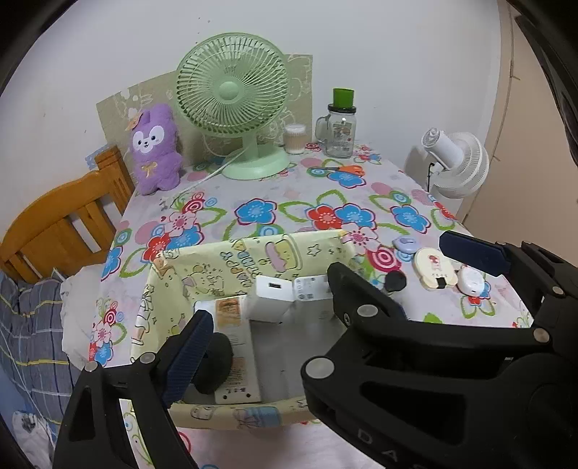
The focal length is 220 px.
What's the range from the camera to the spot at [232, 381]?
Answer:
18.1 cm
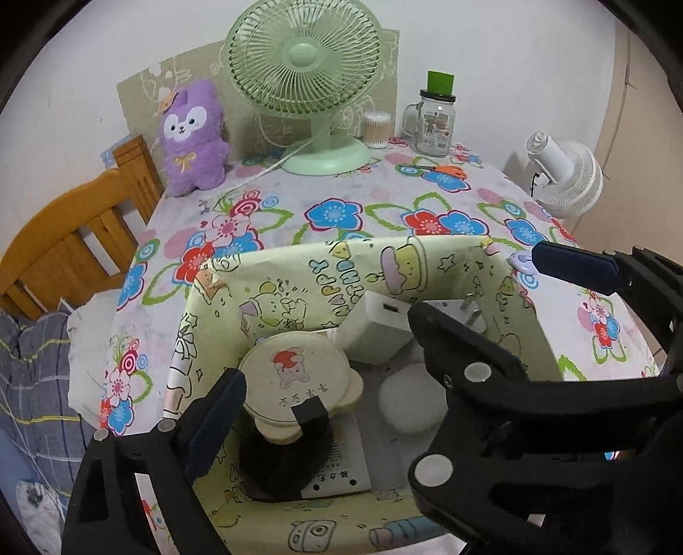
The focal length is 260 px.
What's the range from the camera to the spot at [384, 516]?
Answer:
7.8 cm
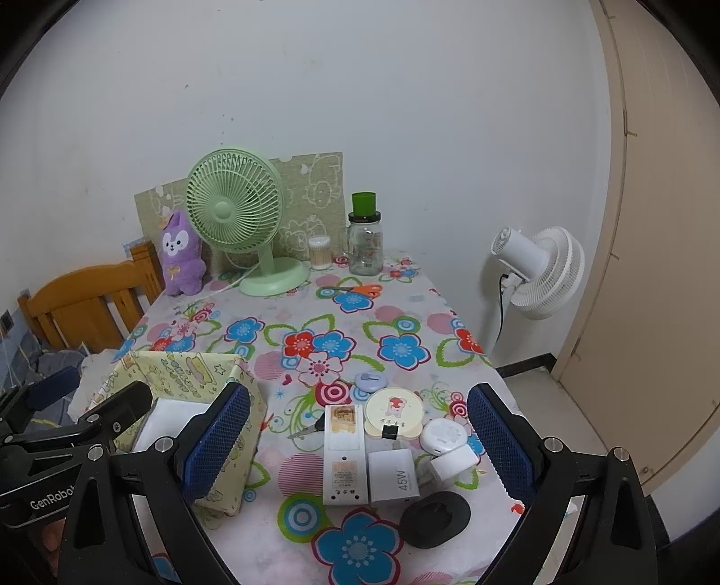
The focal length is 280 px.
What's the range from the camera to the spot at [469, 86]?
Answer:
53.7 cm
